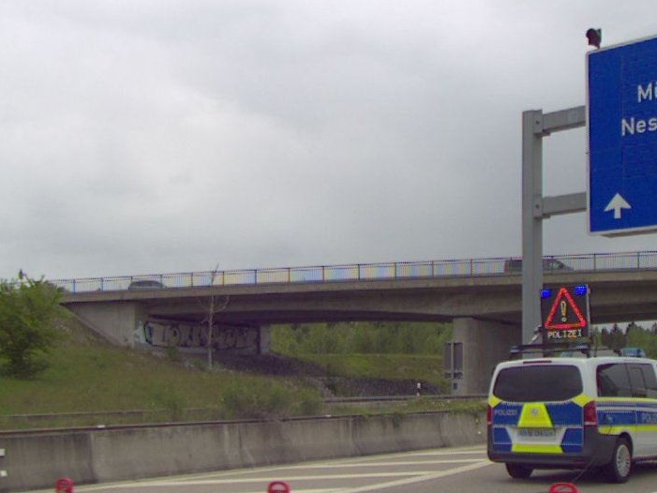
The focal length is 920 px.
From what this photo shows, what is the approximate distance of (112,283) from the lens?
68057mm

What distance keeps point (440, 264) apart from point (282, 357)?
874 inches

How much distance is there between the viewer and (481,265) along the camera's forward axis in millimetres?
59507

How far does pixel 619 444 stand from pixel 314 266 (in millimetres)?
49624

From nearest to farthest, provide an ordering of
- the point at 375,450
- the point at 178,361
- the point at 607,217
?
1. the point at 375,450
2. the point at 607,217
3. the point at 178,361

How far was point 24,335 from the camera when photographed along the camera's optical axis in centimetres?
4728

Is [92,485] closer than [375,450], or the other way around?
[92,485]

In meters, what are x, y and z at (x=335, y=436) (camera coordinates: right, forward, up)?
(0.14, 19.69, -3.96)

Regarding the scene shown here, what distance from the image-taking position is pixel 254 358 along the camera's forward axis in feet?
244

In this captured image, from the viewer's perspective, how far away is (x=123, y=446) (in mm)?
15380

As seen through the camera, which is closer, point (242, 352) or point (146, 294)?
point (146, 294)

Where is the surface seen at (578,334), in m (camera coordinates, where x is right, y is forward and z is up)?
(3.91, 14.56, -1.34)

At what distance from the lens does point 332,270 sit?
206ft

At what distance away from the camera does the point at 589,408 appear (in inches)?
531

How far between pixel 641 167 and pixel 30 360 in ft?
114

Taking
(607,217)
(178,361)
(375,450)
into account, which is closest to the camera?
(375,450)

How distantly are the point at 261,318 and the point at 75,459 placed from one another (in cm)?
5755

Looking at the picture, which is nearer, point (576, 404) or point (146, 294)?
point (576, 404)

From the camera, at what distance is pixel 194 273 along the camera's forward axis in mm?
66082

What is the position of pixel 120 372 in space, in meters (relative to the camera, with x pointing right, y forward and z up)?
(-11.38, 49.40, -6.60)

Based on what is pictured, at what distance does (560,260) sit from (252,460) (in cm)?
4366

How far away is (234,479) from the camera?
14859mm

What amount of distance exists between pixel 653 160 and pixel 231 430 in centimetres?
1451
